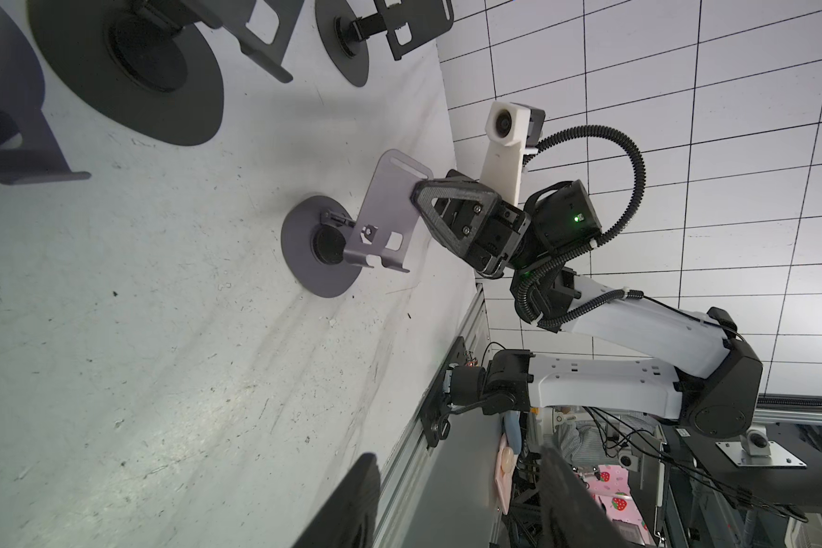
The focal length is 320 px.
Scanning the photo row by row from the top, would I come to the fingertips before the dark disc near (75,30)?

no

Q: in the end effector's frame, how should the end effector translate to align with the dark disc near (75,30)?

left by 0.177 metres, up by 0.120 metres

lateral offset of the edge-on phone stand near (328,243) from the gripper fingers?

left by 0.111 metres

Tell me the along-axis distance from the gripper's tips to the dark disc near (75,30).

0.124 metres

